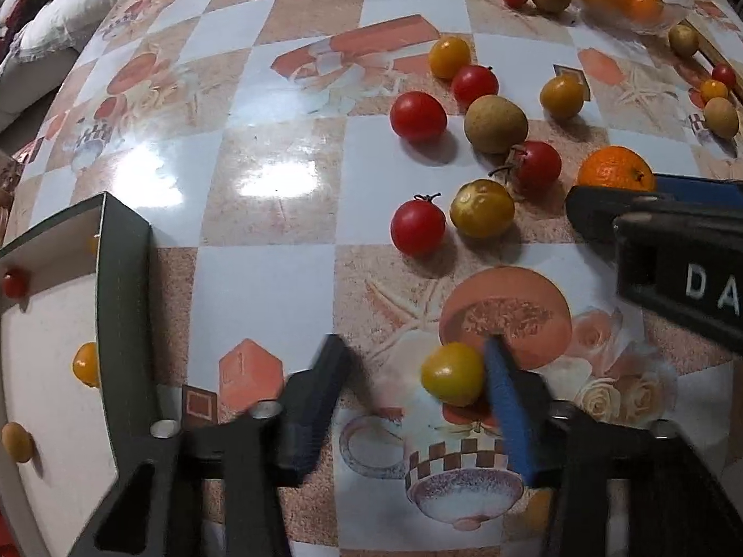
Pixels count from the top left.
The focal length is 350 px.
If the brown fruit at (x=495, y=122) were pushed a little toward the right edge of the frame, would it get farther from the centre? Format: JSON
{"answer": "yes"}
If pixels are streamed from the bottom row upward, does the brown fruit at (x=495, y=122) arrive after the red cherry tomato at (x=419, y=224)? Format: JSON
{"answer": "yes"}
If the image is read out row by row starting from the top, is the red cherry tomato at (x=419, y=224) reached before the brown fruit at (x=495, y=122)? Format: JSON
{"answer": "no"}
